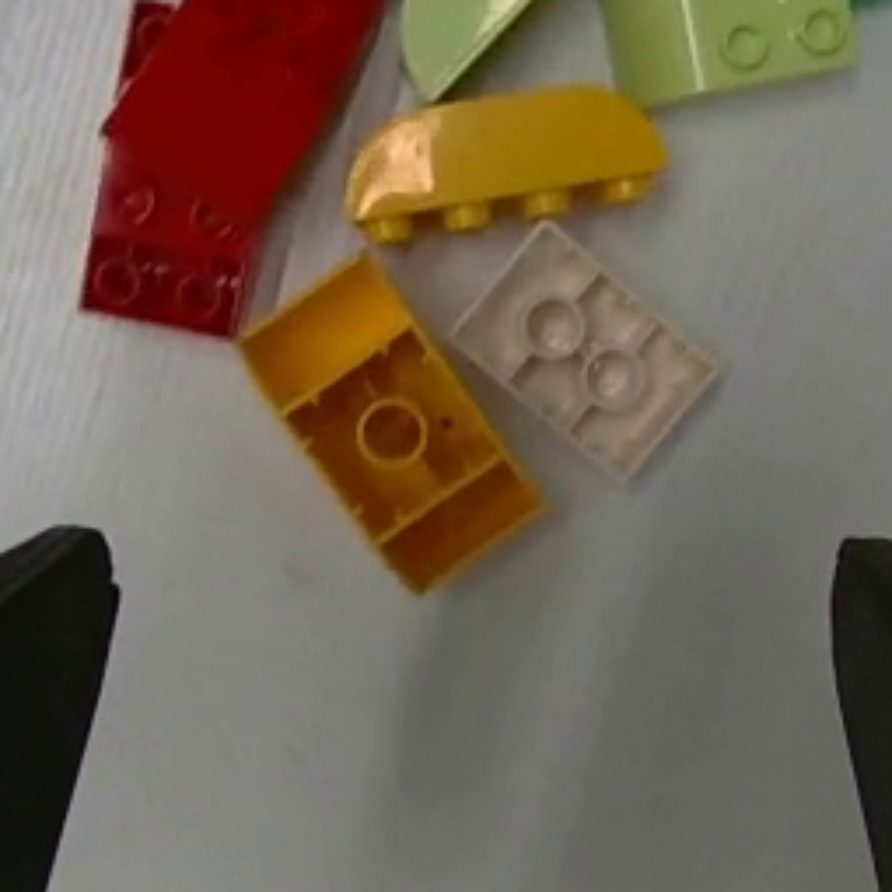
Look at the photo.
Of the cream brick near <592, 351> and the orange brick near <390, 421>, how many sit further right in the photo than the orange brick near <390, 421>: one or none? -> one
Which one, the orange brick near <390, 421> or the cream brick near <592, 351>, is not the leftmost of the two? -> the cream brick
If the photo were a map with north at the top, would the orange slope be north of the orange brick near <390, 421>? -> yes
